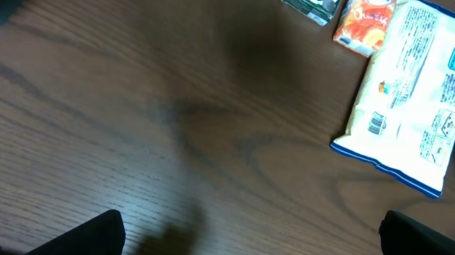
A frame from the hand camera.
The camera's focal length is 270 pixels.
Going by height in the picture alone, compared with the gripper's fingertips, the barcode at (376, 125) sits higher.
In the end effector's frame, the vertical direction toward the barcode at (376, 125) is down.
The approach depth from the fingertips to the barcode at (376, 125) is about 19.8 centimeters.
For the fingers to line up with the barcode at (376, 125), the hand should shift 14.1 centimeters right.
